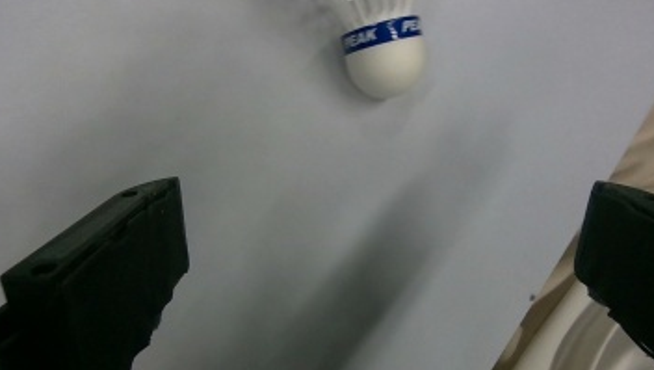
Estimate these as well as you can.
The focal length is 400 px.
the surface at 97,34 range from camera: 132 millimeters.
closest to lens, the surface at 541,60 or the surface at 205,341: The surface at 205,341.
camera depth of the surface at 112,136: 131 millimeters.
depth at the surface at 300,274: 137 millimeters.
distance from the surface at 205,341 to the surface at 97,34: 105 millimeters.
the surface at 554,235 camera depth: 150 millimeters.
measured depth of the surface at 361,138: 143 millimeters.
